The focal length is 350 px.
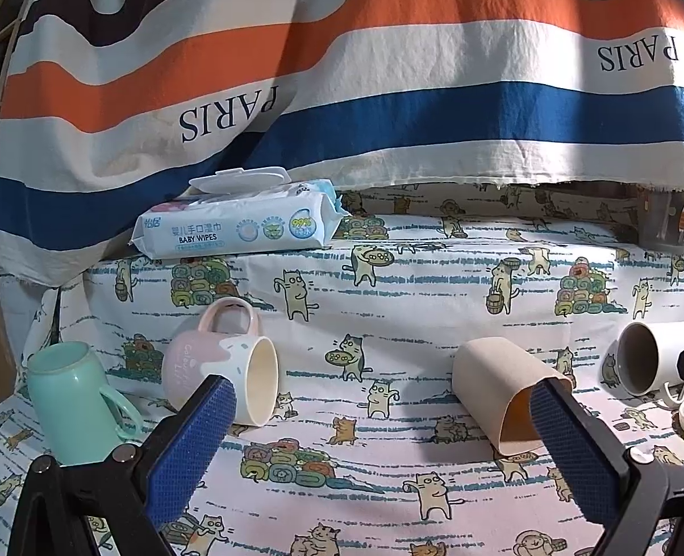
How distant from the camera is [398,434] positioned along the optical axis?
27.7 centimetres

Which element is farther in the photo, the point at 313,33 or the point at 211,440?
the point at 313,33

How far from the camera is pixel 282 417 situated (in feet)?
1.019

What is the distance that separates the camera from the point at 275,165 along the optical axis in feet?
1.216

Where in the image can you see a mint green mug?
(73, 403)

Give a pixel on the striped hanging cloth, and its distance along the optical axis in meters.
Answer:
(360, 68), 0.310 meters

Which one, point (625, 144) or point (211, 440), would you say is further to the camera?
point (625, 144)

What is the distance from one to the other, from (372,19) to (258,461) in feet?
1.367

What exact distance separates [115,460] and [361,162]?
0.364 meters

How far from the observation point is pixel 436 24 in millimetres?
291

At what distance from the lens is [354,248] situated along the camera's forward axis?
0.322 meters

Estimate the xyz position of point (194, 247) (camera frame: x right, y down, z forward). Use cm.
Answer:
(-14.1, -2.8, 30.9)

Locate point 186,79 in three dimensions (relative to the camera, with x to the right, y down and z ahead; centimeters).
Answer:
(-15.5, -18.8, 27.2)

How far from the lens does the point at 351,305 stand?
31.8 cm

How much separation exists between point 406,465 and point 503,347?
0.447 ft

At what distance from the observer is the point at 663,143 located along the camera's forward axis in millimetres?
232

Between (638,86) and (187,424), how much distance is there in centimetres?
48.7

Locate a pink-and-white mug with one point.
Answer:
[218, 358]

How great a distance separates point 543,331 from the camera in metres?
0.314

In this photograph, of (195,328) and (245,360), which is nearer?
(245,360)
